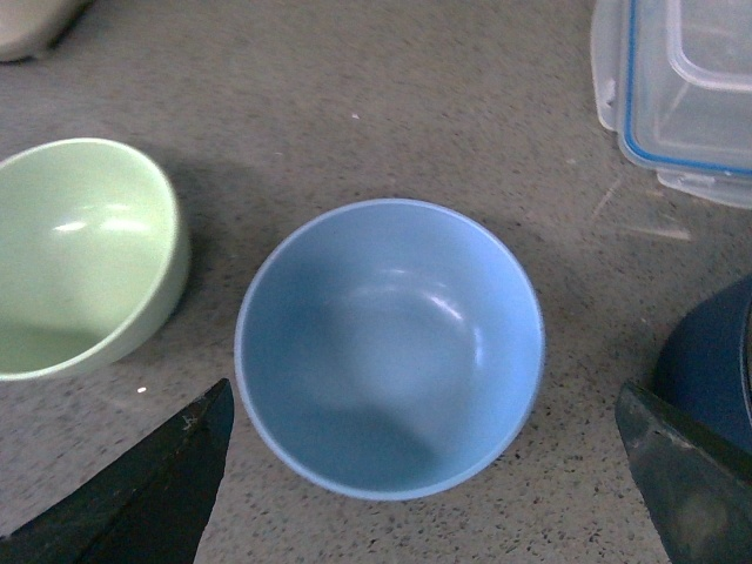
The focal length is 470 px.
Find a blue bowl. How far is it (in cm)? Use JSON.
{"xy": [390, 331], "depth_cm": 25.7}
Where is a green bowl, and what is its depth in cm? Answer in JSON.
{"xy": [95, 252], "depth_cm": 28.9}
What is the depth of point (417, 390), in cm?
24.5
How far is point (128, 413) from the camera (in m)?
0.257
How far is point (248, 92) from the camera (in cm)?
33.6
